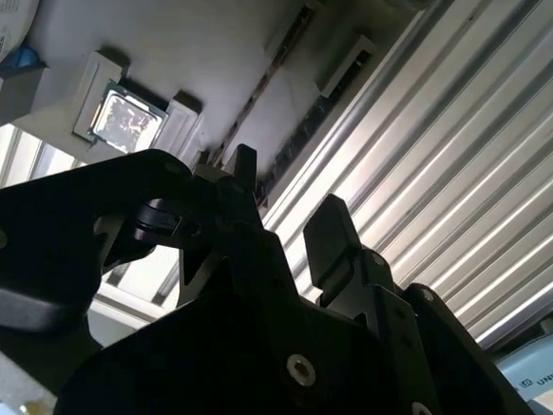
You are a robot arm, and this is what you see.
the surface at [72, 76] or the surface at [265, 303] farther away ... The surface at [72, 76].
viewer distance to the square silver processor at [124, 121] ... 21 cm.
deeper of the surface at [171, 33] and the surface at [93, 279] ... The surface at [171, 33].
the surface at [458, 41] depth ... 21 cm.
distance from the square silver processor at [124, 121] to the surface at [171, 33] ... 6 cm.
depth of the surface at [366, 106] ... 23 cm.
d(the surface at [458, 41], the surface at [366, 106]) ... 6 cm.
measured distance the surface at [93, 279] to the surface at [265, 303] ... 3 cm.
